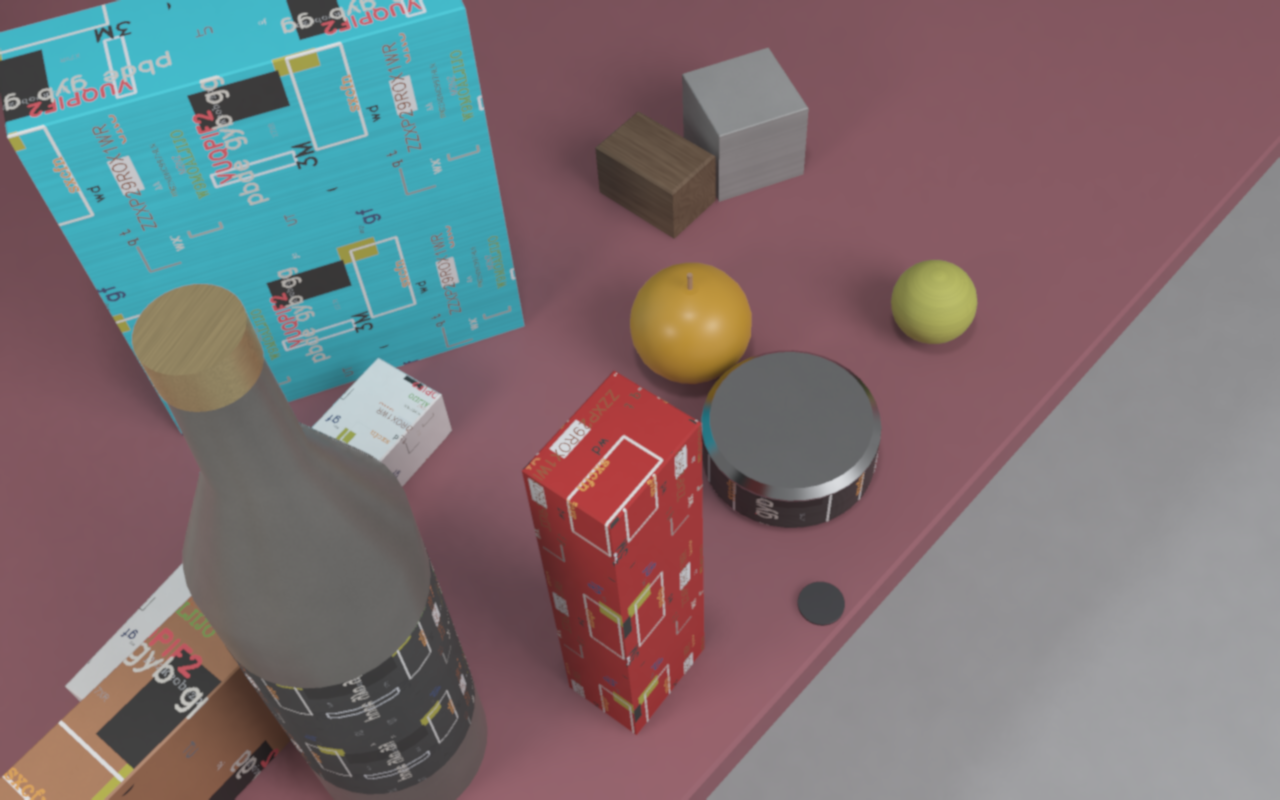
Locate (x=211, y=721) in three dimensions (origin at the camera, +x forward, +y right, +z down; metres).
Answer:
(0.554, -0.170, 0.128)

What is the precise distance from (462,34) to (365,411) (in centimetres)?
19.4

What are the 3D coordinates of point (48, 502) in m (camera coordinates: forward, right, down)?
(0.692, -0.293, 0.051)

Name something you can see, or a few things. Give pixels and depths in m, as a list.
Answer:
- bottle (311, 568): 0.428 m
- block (656, 174): 0.745 m

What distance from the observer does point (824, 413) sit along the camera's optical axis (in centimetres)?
65.9

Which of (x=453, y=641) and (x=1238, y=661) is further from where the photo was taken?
(x=1238, y=661)

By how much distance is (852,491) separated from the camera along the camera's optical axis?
25.63 inches

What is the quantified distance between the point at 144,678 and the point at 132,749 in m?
0.029

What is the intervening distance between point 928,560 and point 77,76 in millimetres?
1188

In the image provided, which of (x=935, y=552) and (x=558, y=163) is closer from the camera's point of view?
(x=558, y=163)

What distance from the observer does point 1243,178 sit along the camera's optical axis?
0.777 m

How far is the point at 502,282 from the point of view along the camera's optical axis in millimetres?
705

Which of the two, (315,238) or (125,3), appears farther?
(315,238)

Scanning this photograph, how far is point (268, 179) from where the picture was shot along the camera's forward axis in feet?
1.956

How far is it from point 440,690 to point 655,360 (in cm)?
22.1

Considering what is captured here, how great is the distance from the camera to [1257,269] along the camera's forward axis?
69.63 inches

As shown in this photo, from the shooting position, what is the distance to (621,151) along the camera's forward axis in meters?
0.755

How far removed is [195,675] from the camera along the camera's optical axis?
54.8 cm
